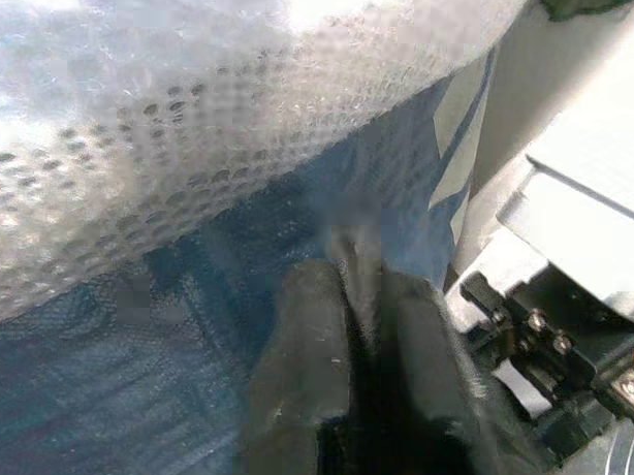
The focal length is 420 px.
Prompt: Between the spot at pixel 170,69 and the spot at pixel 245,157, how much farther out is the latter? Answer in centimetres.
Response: 5.1 cm

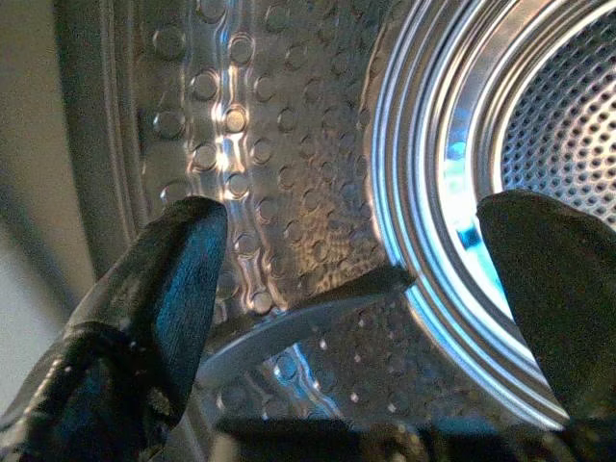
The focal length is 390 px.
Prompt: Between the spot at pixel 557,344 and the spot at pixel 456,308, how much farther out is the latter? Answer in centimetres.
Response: 38.6 cm

